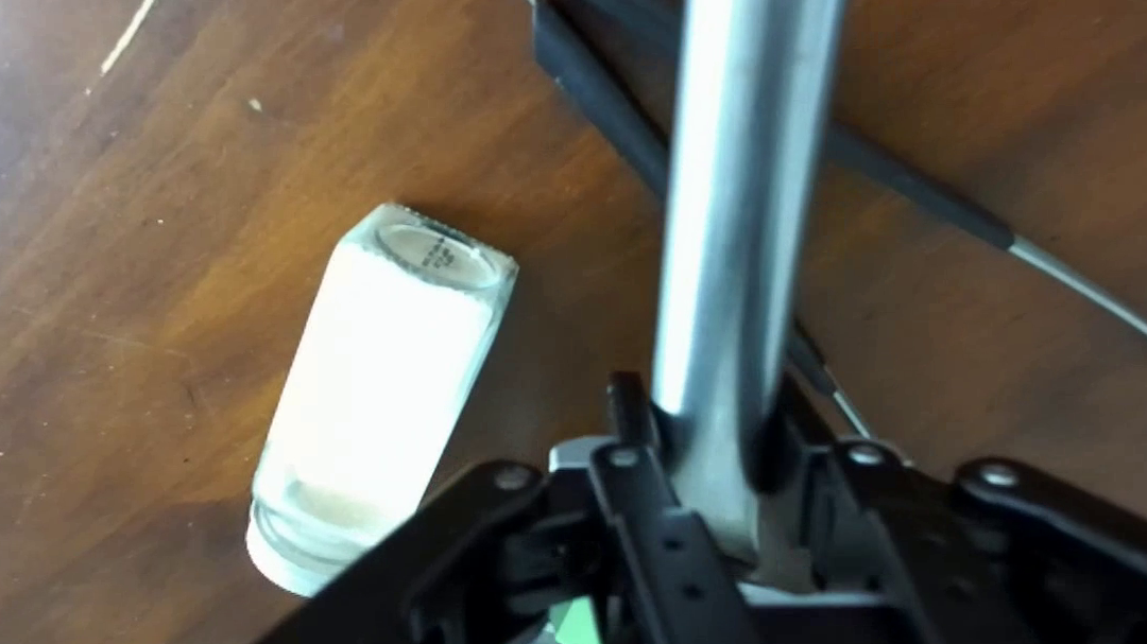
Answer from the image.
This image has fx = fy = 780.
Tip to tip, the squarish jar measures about 111 millimetres.
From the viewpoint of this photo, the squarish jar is 193 millimetres away.
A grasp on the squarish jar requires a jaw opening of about 43 millimetres.
